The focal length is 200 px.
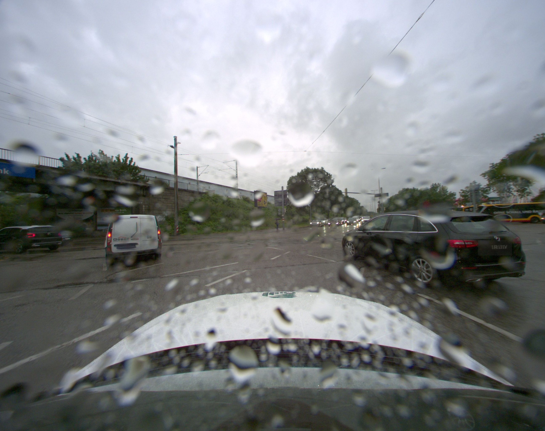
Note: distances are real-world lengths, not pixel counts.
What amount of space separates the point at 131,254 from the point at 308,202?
44.1 m

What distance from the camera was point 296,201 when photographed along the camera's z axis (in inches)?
1790

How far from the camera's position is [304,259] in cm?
697

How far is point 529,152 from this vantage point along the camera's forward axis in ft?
127

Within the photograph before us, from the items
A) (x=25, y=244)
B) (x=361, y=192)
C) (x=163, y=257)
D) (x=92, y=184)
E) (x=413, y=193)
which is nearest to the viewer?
(x=163, y=257)

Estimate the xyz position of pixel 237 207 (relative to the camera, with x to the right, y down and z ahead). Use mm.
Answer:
(-6586, -1099, 34592)

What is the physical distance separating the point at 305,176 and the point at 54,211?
40507mm

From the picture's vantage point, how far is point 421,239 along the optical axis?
4.08 metres

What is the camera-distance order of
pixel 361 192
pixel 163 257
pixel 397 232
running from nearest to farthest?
pixel 397 232, pixel 163 257, pixel 361 192

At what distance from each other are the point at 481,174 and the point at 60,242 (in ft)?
224

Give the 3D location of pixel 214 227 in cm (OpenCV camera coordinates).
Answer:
(-809, 174, 2691)

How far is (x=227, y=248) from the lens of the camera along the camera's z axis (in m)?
9.92

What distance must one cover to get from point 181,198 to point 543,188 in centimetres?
6478

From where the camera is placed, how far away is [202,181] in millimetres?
69337

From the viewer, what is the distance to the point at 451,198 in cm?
5100

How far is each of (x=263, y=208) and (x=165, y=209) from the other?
21.2 m

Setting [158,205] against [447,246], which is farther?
[158,205]

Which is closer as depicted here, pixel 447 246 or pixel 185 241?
pixel 447 246

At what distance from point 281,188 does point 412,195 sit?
39.0 metres

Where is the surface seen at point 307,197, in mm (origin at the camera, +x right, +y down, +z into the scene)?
(7010, -3751, 46464)

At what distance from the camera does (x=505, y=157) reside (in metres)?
39.4

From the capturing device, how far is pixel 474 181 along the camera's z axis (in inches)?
1667
